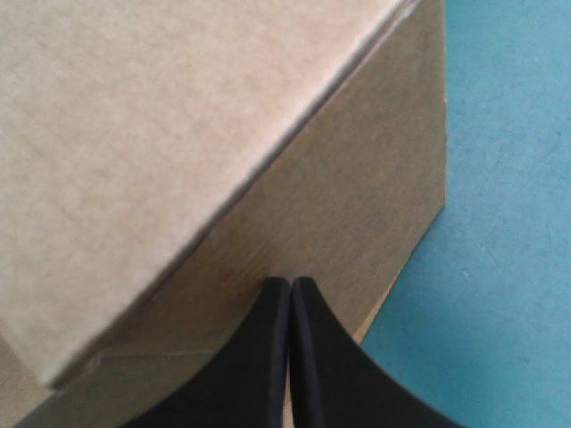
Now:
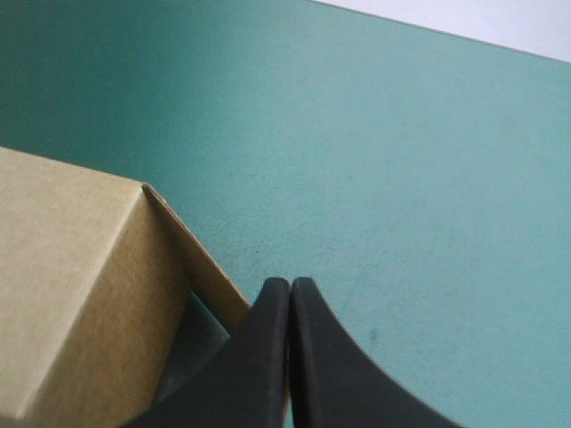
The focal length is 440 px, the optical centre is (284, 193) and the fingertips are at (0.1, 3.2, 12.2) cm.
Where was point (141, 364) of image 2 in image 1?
[363, 253]
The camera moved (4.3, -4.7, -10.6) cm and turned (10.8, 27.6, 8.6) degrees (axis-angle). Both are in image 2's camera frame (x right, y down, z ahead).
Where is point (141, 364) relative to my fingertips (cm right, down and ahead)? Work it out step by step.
Same point in image 1: (363, 253)
Lens distortion: small
Without the rotation = (363, 253) rotated by (-10.8, -27.6, -8.6) degrees = (161, 348)
Parallax in x = 161 - 141 = 20 px
Pixels from centre = 161 - 284 = -123 px
Depth = (focal length * move right - pixels from centre * move ahead) / parallax = (440 * 4.3 - (-123) * (-10.6)) / 20 = (1892 - 1303.8) / 20 = 588.2 / 20 = 29.4 cm
Right of the camera = (x - centre x) * depth / focal length = (141 - 284) * 29.4 / 440 = -9.6 cm
Down from the camera = (y - centre y) * depth / focal length = (364 - 193) * 29.4 / 440 = 11.4 cm
From the fingertips = (right, down, depth) - fingertips = (-9.6, 11.4, 29.4) - (0.1, 3.2, 12.2) = (-9.7, 8.2, 17.2) cm
Would the fingertips close on that exact spot? no
